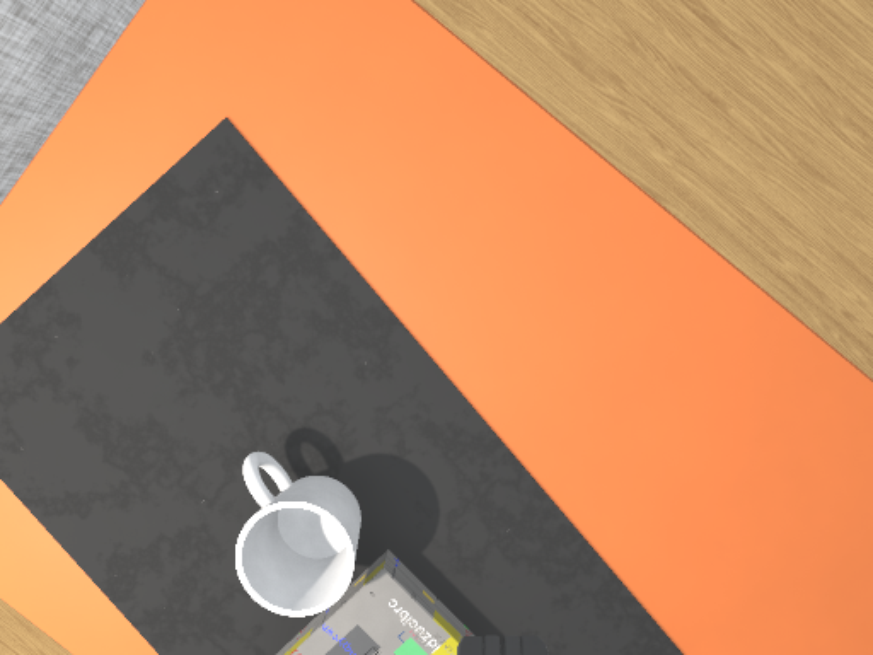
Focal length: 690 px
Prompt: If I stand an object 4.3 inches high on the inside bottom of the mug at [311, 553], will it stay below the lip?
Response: No.

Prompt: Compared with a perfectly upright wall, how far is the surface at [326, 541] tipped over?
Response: 90°.

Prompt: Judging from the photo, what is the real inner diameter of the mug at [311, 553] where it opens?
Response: 2.7 inches.

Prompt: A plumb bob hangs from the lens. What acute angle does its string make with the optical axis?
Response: 6°.

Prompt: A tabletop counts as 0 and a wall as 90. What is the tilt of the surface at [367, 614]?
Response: 0°.

